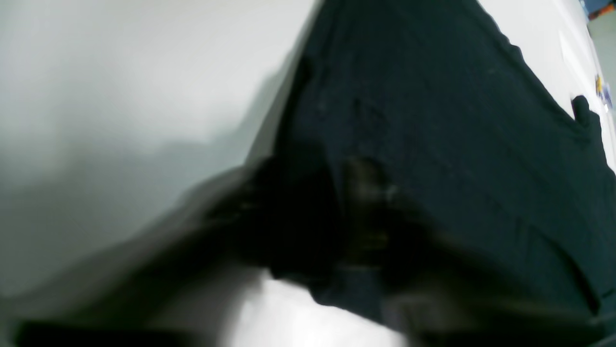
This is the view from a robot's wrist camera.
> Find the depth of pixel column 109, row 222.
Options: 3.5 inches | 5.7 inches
3.5 inches
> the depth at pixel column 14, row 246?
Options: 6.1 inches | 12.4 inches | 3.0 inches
3.0 inches
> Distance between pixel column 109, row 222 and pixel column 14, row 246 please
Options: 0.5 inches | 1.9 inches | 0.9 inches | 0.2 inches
0.9 inches
